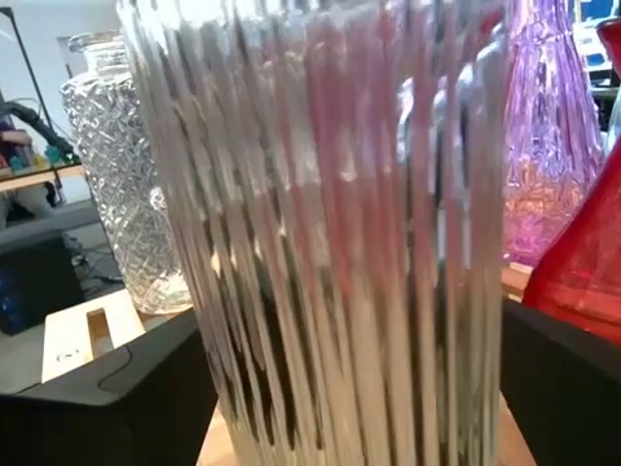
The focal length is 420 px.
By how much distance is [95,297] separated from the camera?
8.907 ft

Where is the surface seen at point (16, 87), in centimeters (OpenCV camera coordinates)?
(-222.6, -110.1, 317.8)

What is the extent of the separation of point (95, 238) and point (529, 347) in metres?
3.39

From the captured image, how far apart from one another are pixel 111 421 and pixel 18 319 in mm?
2910

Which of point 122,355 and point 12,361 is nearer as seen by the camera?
point 122,355

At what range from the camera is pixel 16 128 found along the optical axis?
9.405ft

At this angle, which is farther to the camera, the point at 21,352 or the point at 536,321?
the point at 21,352

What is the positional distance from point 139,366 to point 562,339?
75 millimetres

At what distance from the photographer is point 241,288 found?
0.235 feet

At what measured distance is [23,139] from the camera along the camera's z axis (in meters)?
2.84

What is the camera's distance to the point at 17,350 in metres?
2.23

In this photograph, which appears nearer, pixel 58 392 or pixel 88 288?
pixel 58 392

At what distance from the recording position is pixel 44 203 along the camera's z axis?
114.57 inches

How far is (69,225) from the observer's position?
8.702ft

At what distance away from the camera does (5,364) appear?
2.11m

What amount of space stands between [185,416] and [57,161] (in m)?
3.31

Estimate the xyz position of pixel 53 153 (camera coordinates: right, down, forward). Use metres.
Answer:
(-1.784, -0.553, 2.918)

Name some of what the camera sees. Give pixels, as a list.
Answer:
- cut-glass clear vase (119, 181)
